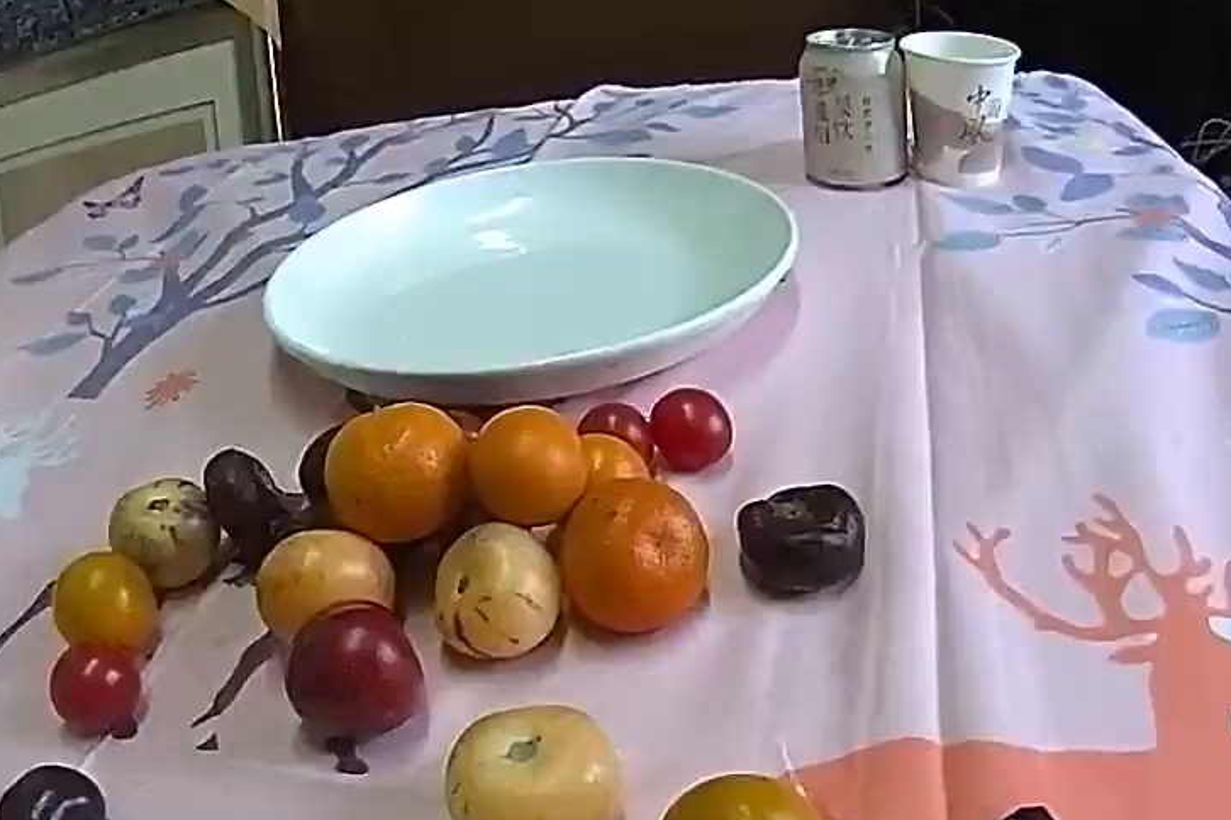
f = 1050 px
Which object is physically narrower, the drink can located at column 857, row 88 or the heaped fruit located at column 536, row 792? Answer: The heaped fruit
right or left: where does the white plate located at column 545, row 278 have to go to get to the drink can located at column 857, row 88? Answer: Right
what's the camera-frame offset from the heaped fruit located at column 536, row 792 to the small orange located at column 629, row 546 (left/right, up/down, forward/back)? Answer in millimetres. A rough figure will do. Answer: Right by 25 millimetres; up by 57 millimetres; forward by 62 millimetres
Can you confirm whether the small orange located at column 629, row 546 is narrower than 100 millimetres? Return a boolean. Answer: True
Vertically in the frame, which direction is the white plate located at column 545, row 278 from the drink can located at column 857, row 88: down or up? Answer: Down
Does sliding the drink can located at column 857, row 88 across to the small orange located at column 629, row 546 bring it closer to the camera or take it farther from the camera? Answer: Closer
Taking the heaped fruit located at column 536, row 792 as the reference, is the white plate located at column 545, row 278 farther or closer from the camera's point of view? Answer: Farther
